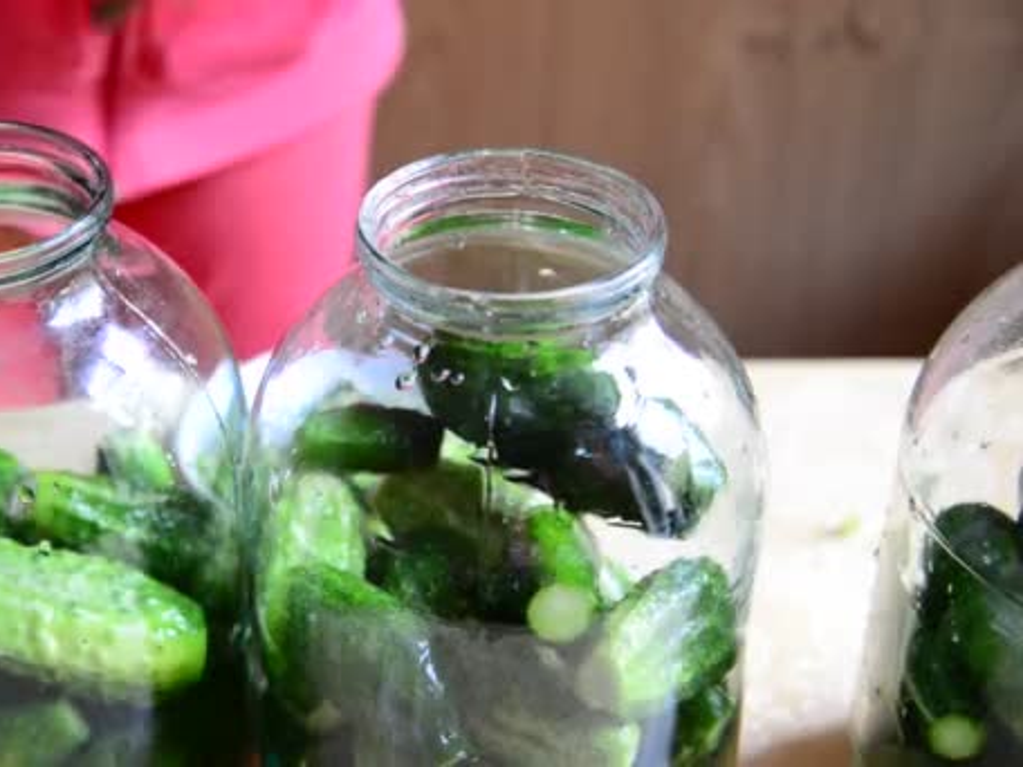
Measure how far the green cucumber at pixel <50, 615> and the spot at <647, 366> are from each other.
18.0 centimeters.
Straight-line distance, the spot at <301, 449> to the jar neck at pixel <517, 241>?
9.0 centimeters.
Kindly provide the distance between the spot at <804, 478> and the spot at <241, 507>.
29.0 centimeters.
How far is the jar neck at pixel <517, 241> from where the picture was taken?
72.3 centimeters.
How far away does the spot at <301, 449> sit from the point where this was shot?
70.8 centimeters.
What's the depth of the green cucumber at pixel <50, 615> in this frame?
67.2 centimeters.
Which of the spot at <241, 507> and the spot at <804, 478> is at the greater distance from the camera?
The spot at <804, 478>.
